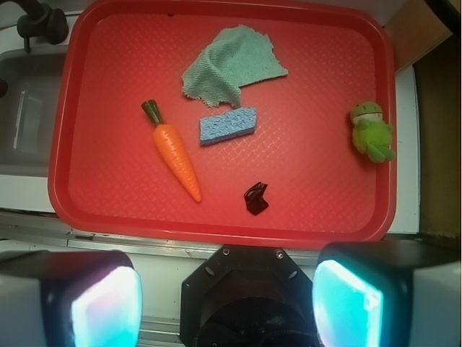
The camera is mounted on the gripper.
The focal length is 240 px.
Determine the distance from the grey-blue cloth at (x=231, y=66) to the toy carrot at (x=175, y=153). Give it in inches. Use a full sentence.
Between the grey-blue cloth and the toy carrot, the distance is 5.1 in.
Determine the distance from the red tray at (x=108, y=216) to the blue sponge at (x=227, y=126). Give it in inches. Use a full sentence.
Between the red tray and the blue sponge, the distance is 7.0 in.
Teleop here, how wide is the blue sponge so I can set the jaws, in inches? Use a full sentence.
Measured across, the blue sponge comes to 1.1 in.
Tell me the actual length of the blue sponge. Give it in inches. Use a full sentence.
The longest visible dimension of the blue sponge is 2.6 in.
